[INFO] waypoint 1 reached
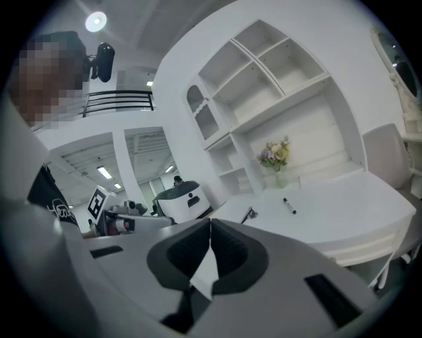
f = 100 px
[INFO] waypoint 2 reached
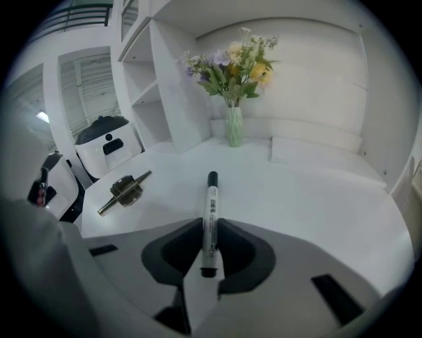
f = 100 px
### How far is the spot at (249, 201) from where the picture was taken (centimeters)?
14.4

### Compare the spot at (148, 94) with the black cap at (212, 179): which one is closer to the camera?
black cap at (212, 179)

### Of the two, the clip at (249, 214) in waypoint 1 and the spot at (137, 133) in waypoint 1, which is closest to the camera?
clip at (249, 214) in waypoint 1

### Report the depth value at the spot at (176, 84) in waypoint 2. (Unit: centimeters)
25.8

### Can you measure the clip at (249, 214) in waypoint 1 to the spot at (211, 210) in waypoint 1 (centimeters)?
78.4

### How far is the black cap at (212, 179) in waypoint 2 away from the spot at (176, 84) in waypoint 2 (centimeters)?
33.6

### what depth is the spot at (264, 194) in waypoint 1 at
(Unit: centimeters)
66.4

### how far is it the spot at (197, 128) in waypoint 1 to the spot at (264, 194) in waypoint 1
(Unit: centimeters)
76.6

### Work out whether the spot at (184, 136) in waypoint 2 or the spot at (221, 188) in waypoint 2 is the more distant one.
spot at (184, 136) in waypoint 2

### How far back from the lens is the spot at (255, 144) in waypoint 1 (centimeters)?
79.7

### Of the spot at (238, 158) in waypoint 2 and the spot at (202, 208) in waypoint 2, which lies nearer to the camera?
spot at (202, 208) in waypoint 2

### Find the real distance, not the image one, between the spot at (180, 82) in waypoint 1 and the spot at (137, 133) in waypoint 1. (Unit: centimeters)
125.7

